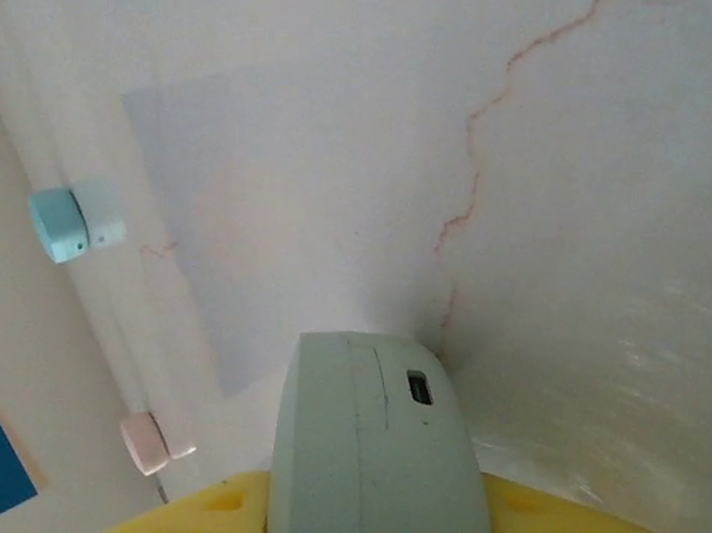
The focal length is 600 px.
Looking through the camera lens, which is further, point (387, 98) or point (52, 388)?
point (52, 388)

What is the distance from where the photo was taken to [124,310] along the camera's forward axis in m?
0.405

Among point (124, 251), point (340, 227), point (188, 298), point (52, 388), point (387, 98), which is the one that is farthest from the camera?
point (52, 388)

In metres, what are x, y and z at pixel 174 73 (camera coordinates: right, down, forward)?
(-0.047, -0.050, 0.157)

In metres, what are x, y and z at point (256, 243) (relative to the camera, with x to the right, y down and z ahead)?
(-0.026, -0.006, 0.154)

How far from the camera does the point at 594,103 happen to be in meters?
0.060

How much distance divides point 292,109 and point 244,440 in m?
0.180

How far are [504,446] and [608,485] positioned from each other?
20 millimetres

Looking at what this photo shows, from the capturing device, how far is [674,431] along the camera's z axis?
6.7cm

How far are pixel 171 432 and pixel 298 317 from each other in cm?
34.8

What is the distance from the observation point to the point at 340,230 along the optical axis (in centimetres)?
11.4

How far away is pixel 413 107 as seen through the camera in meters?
0.084

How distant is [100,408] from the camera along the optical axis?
2.411 feet

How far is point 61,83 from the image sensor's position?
29.1cm

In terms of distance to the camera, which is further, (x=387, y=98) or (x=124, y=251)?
(x=124, y=251)

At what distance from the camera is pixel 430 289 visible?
0.318ft
